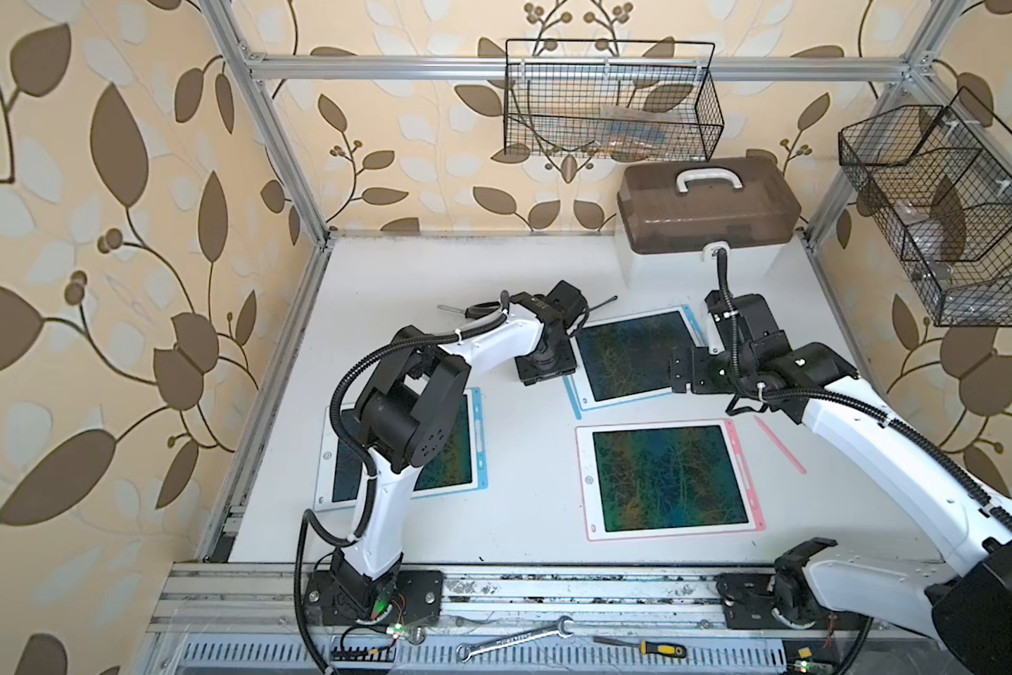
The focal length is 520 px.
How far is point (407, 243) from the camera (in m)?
1.22
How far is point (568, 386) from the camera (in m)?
0.99
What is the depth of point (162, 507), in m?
0.77
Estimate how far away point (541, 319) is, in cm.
70.6
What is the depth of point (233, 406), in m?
0.95
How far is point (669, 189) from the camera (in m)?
1.02
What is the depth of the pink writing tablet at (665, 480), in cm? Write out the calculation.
Endpoints: (579, 484), (751, 475)
True size ≈ 29.1 cm
Size in pixels = √((751 − 579)² + (484 − 475)²) = 172 px
Distance from the camera = focal length × true size / size in pixels = 520 × 29.1 / 172 = 88.0 cm
